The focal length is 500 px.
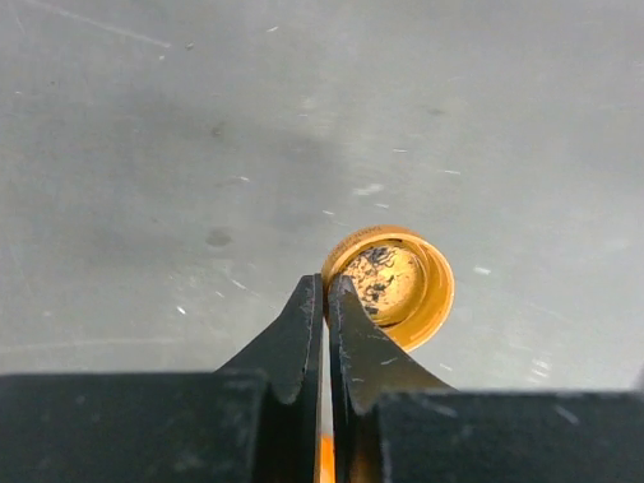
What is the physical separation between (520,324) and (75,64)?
0.229 m

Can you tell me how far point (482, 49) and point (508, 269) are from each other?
0.340 feet

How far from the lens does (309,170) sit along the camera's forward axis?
0.201m

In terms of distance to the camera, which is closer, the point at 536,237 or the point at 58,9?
the point at 58,9

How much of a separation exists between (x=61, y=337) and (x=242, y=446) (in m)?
0.201

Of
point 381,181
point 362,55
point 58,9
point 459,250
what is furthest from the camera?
point 459,250

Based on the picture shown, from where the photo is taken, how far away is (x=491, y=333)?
0.252 m

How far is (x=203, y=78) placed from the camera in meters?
0.180

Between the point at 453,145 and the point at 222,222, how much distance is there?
0.334 ft

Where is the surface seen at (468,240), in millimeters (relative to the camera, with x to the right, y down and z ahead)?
(68, -1, 229)

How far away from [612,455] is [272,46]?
0.572 feet

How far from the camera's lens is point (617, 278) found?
255 millimetres

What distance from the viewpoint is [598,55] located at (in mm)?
208

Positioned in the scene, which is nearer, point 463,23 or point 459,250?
point 463,23

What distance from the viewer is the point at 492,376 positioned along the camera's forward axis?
0.263 metres

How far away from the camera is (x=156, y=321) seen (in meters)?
0.213

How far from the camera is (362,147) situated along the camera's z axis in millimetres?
202

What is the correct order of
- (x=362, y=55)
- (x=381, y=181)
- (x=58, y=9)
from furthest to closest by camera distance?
(x=381, y=181) > (x=362, y=55) > (x=58, y=9)

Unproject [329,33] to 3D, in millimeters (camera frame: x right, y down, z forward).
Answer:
(3, -78, 183)

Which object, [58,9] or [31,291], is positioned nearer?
[58,9]

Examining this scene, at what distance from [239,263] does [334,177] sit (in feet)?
0.176

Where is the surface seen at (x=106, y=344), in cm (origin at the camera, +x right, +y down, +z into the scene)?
(-9.1, 4.4, 21.2)

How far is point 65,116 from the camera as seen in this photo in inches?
6.92
